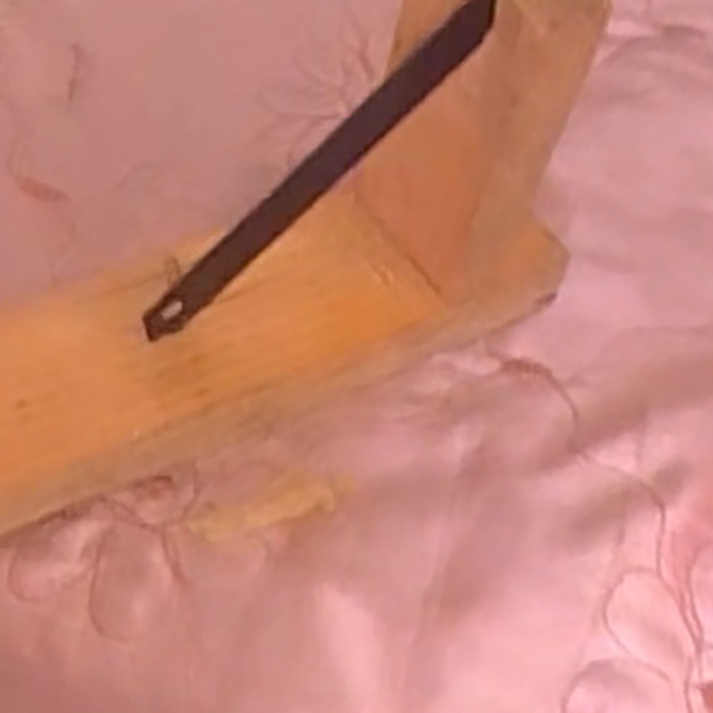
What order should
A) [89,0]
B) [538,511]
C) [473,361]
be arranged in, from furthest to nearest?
[89,0]
[473,361]
[538,511]

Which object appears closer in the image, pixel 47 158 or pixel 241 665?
pixel 241 665

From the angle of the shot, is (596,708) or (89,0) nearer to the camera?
(596,708)

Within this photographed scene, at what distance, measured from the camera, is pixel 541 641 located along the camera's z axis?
0.263 m

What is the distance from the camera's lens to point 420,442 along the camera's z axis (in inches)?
11.64

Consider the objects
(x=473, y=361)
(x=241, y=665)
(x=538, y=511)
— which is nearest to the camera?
(x=241, y=665)

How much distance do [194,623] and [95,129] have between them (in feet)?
0.501

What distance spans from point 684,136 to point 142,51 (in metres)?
0.158

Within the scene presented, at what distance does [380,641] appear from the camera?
0.854 feet

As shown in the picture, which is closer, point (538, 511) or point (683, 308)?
point (538, 511)

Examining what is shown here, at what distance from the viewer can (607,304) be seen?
339 millimetres

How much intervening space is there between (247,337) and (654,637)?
10.8 centimetres

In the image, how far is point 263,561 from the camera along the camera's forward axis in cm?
26.7

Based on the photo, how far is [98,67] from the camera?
35.9 centimetres

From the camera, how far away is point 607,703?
0.857 feet

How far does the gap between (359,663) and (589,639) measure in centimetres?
4.8

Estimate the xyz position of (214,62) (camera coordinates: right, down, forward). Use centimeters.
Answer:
(-4.1, -8.3, 36.3)

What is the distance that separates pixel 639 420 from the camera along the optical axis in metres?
0.300

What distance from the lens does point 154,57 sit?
0.363 metres

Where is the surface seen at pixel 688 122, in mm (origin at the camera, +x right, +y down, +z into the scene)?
(95, -67, 384)

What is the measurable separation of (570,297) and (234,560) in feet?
0.398

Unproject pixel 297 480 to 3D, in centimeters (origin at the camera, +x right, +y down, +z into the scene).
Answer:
(-1.3, 2.8, 28.1)

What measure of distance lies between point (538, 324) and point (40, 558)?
0.139 m
